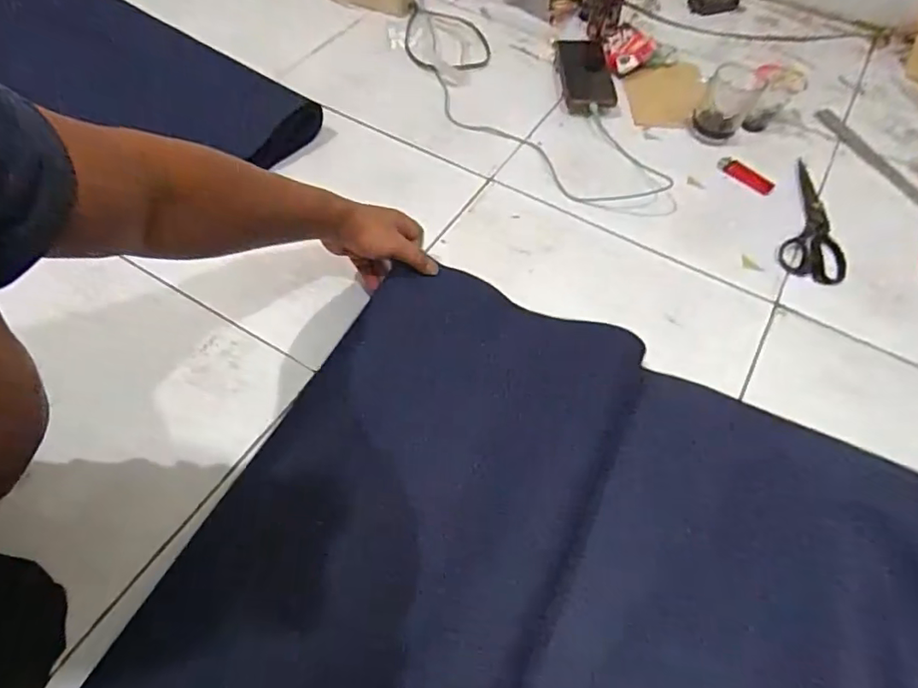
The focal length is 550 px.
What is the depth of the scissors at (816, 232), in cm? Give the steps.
Edge pixels: (796, 163), (844, 279)
Actual size parallel to the image plane: about 17.0 cm
Size in the image = sqrt((844 - 796)^2 + (279 - 163)^2) = 126 px
Distance from the camera = focal length * actual size / size in the image = 550 * 17.0 / 126 = 74.2 cm
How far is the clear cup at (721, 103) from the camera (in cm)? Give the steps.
Edge pixels: (742, 65), (708, 142)
Actual size parallel to the image plane: about 12.6 cm
Size in the image = sqrt((742 - 708)^2 + (142 - 65)^2) = 84 px
Distance from the camera = focal length * actual size / size in the image = 550 * 12.6 / 84 = 82.5 cm
